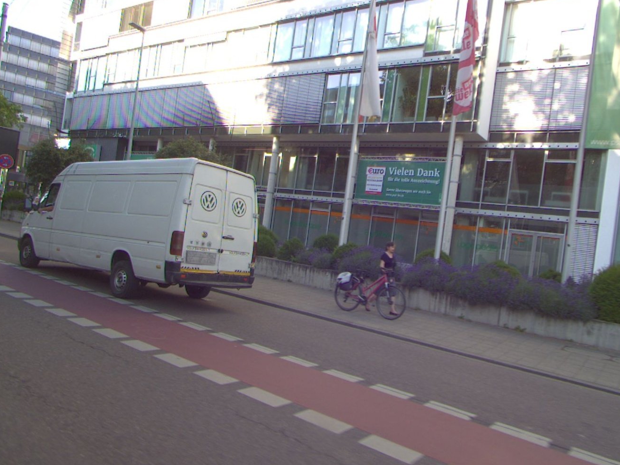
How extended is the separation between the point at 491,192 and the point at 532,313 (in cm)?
1177

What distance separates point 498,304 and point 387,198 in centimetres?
1274

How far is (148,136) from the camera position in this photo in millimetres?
34474

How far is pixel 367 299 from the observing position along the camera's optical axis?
10415 millimetres

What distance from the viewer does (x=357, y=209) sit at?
25.3m

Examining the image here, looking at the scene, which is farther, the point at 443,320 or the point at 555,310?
the point at 443,320

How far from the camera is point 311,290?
13213 millimetres

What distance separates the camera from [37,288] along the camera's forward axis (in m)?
9.35

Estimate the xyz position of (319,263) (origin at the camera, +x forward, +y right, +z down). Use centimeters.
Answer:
(1359, 32, 86)

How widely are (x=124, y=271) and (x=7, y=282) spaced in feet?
7.76

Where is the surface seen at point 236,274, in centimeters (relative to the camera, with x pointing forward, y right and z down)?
(862, -130, 73)

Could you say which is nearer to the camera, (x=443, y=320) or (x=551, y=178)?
(x=443, y=320)

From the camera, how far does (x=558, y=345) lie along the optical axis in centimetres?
896

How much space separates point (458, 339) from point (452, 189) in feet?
40.1

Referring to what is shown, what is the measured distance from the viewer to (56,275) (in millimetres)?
11536

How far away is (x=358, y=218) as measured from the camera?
2470cm

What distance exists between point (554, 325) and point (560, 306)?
0.44m

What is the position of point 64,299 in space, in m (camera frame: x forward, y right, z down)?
(8.57, -4.19, 1.11)

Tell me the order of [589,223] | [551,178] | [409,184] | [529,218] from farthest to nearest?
[551,178] > [409,184] > [529,218] > [589,223]

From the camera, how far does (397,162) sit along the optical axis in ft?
73.0

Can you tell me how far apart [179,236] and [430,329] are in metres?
5.23

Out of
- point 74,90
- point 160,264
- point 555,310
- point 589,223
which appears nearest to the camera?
point 160,264

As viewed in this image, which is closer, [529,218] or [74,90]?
[529,218]
